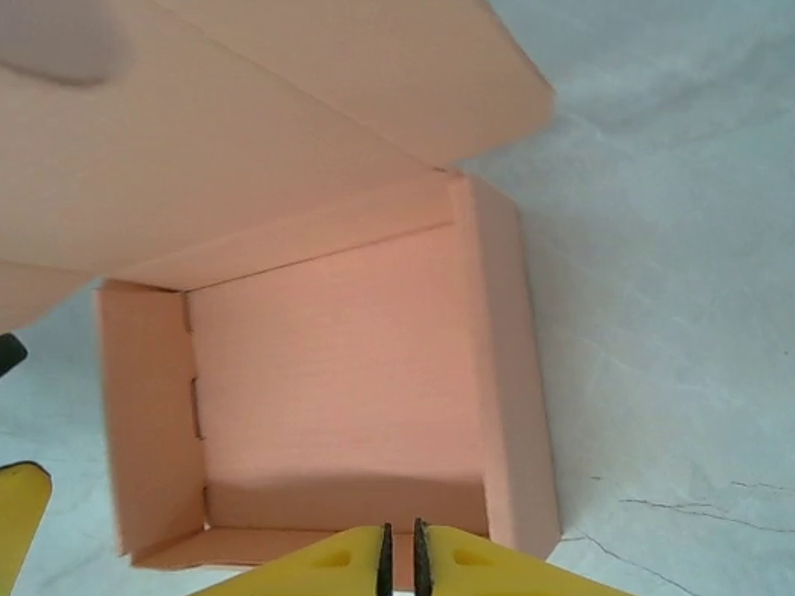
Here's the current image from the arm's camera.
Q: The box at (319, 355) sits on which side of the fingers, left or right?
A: My answer: left.
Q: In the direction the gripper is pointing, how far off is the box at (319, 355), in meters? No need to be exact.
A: It's 0.12m.
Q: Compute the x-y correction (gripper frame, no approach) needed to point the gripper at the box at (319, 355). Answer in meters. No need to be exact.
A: Go 0.03m to the left and 0.03m down.
